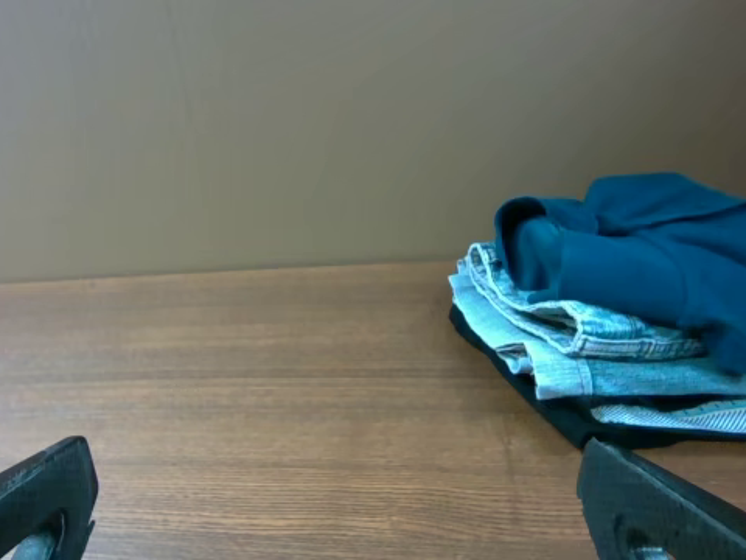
How far must the fingertips go to be at the dark garment @ column 683, row 255 (inches)? Round it. Answer in a sentence.
Distance is 13 inches.
